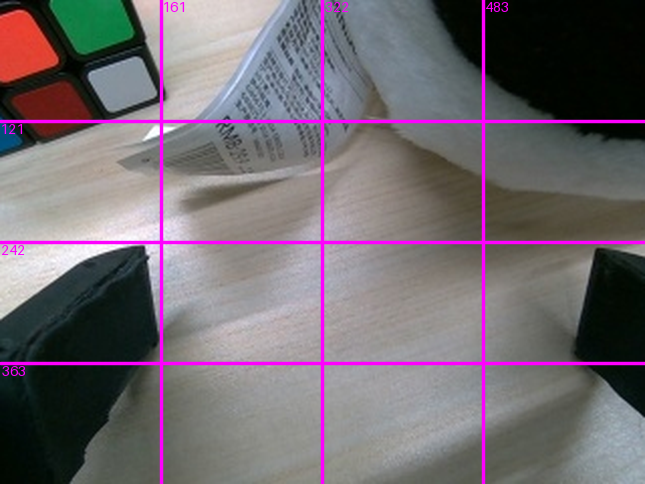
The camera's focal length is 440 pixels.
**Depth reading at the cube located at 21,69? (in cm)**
Approx. 10.3 cm.

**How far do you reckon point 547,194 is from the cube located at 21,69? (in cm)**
Approx. 13.3 cm.

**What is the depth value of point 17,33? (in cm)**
Approx. 9.6 cm.

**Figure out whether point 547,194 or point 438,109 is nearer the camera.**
Point 438,109.

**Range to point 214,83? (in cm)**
Approx. 13.1 cm.

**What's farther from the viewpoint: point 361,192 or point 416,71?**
Point 361,192.

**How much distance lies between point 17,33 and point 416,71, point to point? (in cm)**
Approx. 8.8 cm.

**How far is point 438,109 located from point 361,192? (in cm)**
Approx. 4.4 cm.

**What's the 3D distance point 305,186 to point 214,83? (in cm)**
Approx. 4.6 cm.

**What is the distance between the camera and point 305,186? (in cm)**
Approx. 11.5 cm.

